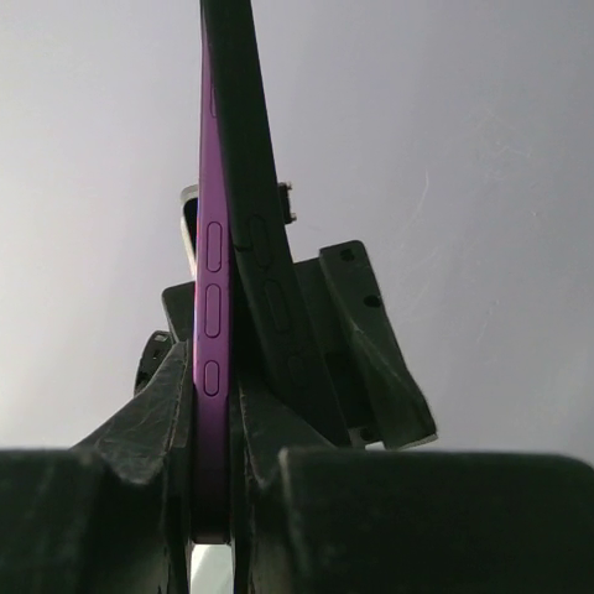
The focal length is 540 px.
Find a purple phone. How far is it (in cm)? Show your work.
Pixel: (212, 219)
Opposite edges: (209, 542), (213, 92)
Size in the image = √((213 - 209)² + (542 - 92)²) = 450 px
Physical size ≈ 9.4 cm
Distance = focal length × physical size / size in the image = 540 × 9.4 / 450 = 11.3 cm
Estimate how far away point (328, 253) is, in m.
0.258
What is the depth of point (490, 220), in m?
0.663
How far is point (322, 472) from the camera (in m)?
0.037
